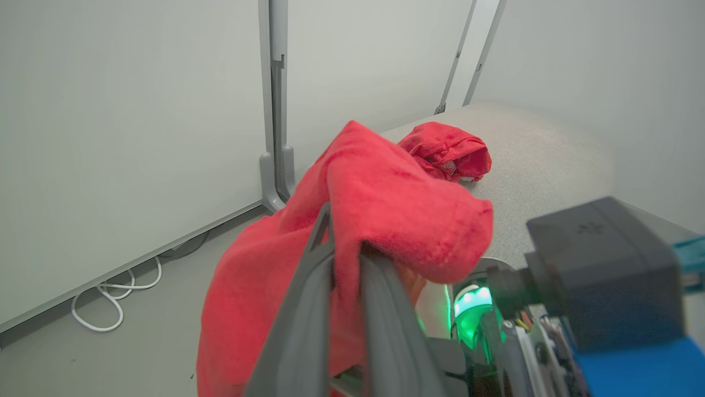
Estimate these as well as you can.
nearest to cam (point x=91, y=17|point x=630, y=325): Point x=630, y=325.
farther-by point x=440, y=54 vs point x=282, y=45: 57 cm.
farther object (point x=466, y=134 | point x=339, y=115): Point x=339, y=115.
